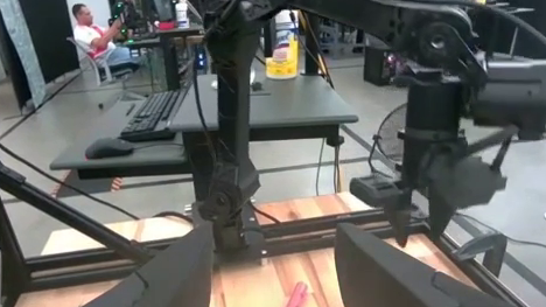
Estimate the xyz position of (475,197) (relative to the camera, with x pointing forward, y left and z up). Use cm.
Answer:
(41.7, -21.4, -4.8)

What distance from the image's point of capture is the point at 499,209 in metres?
2.375

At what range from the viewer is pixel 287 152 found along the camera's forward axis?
3269 millimetres

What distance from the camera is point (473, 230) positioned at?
2185 mm

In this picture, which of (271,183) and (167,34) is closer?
(271,183)

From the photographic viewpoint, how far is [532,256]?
1.970m

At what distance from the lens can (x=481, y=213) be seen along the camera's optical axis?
2.354 m

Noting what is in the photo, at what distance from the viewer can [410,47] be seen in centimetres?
42.2

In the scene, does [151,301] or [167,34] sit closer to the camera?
[151,301]

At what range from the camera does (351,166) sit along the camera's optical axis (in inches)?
115.96

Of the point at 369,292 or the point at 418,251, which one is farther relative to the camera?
the point at 418,251

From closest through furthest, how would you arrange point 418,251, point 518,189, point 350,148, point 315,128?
point 418,251 < point 315,128 < point 518,189 < point 350,148

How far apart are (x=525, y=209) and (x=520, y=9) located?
317.5 centimetres

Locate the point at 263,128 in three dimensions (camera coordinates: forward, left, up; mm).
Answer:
(923, 26, 58)

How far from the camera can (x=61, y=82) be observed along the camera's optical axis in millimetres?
5373

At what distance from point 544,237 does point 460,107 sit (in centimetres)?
214.3

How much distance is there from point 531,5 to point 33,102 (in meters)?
6.221

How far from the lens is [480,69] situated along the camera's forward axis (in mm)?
396

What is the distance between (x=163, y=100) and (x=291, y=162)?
6.138ft

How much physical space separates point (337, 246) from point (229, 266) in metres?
0.575

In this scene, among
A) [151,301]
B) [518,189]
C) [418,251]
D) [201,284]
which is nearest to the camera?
[151,301]

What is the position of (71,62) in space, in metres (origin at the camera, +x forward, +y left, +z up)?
(5.534, 3.039, 1.375)

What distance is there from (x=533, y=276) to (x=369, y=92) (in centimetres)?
328.6
